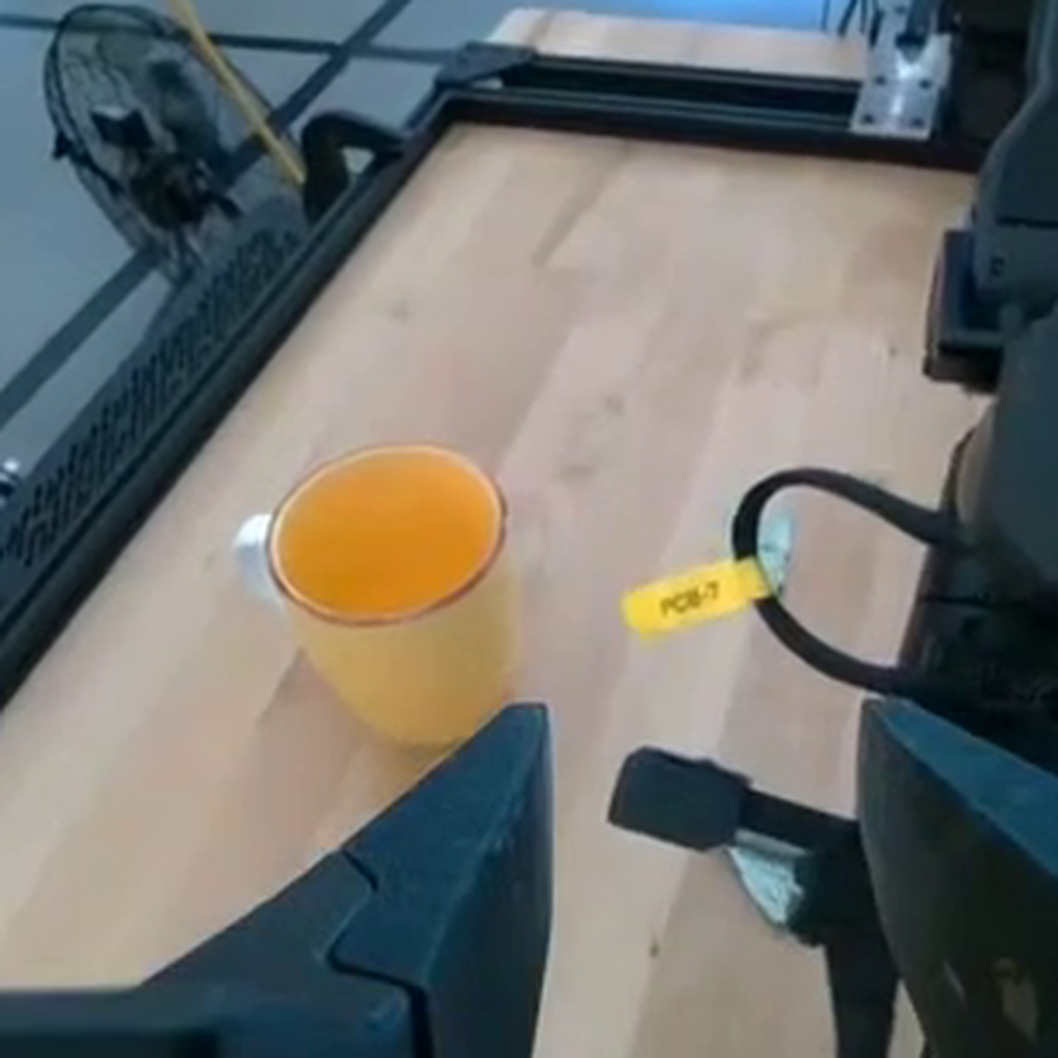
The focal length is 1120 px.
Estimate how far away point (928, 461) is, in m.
0.543
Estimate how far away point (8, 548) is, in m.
0.854
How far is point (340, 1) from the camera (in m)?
2.935
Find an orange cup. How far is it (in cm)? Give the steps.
Pixel: (371, 551)
Endpoints: (316, 663), (502, 509)
Span in pixels = sqrt((502 - 316)**2 + (663 - 509)**2) = 241 px
Physical span ~ 8.6 cm
Depth = focal length * physical span / span in pixels = 1120 * 8.6 / 241 = 40.0 cm
